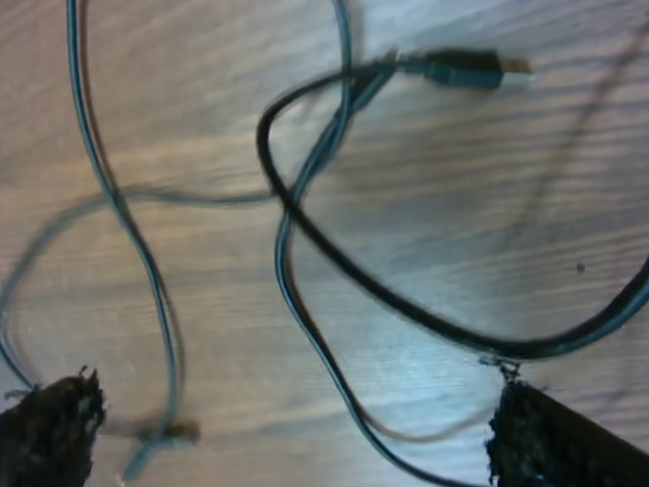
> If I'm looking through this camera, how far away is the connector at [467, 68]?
18.6 centimetres
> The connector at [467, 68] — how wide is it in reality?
1.4 centimetres
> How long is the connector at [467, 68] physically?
4.2 centimetres
